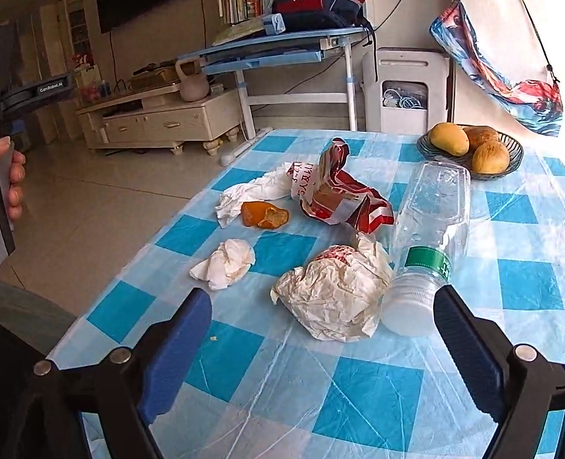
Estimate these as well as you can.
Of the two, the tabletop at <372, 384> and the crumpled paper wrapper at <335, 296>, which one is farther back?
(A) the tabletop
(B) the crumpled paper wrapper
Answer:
(B) the crumpled paper wrapper
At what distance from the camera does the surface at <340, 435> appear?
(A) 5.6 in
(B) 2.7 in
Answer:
(A) 5.6 in
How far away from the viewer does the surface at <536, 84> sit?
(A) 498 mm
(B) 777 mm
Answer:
(B) 777 mm
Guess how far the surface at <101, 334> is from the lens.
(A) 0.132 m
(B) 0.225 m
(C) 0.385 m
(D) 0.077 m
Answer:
(B) 0.225 m
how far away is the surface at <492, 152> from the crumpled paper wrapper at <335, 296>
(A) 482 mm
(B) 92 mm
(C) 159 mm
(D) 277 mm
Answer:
(D) 277 mm
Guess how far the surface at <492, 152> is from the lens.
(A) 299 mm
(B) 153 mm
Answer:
(A) 299 mm
